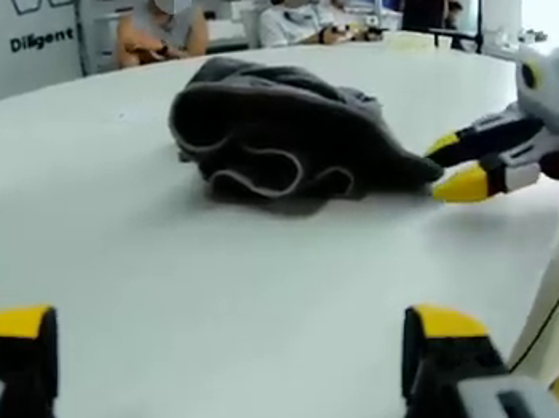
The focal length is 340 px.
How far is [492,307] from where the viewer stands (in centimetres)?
18.9

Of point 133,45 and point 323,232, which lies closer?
point 323,232

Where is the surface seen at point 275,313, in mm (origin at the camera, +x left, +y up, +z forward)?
(1, -64, 199)

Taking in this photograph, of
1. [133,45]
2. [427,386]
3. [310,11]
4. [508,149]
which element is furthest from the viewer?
[310,11]

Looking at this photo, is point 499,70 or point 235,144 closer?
point 235,144

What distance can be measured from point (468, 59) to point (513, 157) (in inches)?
57.47

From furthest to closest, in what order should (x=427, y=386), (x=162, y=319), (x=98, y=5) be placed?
(x=98, y=5), (x=162, y=319), (x=427, y=386)

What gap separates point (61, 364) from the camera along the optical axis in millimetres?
149

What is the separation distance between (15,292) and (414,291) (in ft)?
0.926

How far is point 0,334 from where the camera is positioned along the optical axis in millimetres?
70

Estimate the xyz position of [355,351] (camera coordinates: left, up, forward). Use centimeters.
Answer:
(-4.3, -8.1, 17.4)

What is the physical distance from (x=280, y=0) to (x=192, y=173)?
80.34 inches

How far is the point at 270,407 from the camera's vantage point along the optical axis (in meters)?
0.145

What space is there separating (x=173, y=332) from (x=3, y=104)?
0.988 metres

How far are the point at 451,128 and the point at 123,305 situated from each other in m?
0.506

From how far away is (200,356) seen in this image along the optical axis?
0.558ft

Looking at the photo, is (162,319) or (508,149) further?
(508,149)

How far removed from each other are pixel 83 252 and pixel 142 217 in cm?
6.4

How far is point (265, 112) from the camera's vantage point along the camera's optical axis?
0.271 meters

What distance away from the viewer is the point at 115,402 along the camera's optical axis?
13.8cm

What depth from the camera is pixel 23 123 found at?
531 mm

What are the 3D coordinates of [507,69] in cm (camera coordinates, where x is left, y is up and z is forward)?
(-104.2, 56.4, 115.6)

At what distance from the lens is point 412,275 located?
22.3cm
